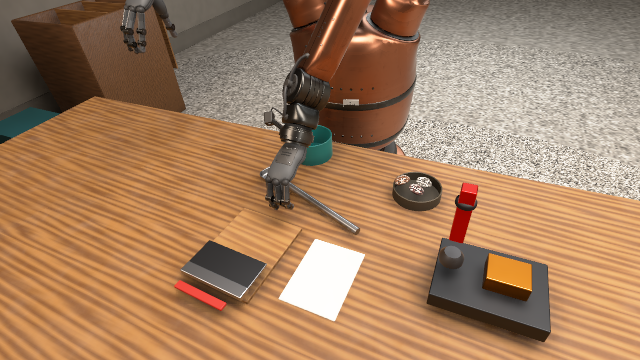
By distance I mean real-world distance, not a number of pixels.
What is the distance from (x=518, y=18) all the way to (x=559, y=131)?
101.59 inches

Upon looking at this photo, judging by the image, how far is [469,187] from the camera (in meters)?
0.464

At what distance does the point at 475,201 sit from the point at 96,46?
237.0cm

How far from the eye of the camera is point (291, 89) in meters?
0.648

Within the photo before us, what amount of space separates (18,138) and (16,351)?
0.767 metres

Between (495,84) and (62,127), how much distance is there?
2.906 meters

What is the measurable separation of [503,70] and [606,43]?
1267mm

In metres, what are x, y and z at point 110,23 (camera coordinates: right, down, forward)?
(-1.256, -0.938, 2.151)

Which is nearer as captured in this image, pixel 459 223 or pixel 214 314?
pixel 459 223

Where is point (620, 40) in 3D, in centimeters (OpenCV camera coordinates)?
(291.3, -135.2, 347.8)

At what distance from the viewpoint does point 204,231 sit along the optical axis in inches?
28.14

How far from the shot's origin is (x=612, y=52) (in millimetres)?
3261

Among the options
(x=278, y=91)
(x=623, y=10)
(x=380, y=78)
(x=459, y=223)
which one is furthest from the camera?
(x=623, y=10)

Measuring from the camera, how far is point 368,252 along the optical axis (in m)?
0.650

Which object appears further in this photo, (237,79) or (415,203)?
(237,79)

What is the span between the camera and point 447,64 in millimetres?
3264

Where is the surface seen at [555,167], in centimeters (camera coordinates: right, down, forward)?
(133.4, -7.1, 203.2)

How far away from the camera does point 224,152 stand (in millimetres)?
932

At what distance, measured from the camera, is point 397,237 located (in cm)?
67.4

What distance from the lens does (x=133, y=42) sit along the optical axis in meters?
0.706

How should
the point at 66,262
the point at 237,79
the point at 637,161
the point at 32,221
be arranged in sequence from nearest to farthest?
the point at 66,262, the point at 32,221, the point at 637,161, the point at 237,79

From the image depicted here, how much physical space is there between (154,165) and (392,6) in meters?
0.721

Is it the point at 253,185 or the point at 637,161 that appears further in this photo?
the point at 637,161
